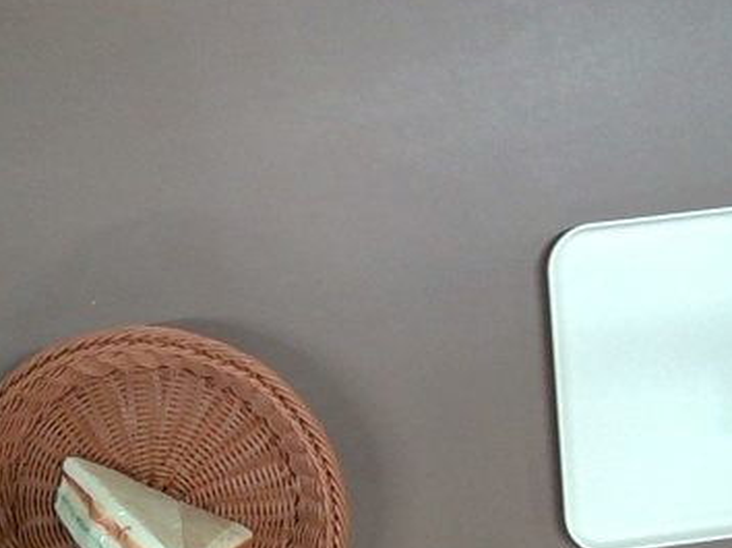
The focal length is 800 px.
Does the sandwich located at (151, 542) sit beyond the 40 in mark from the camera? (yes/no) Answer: no
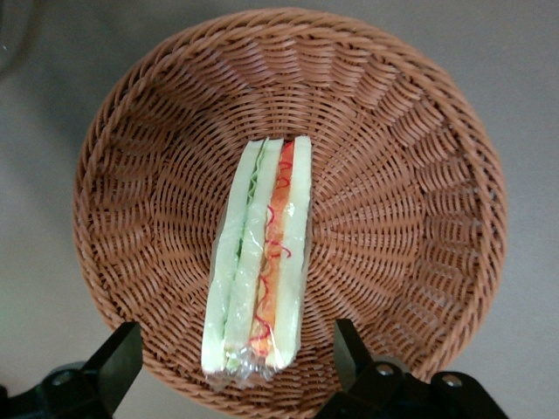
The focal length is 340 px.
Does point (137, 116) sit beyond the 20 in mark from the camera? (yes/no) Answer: no
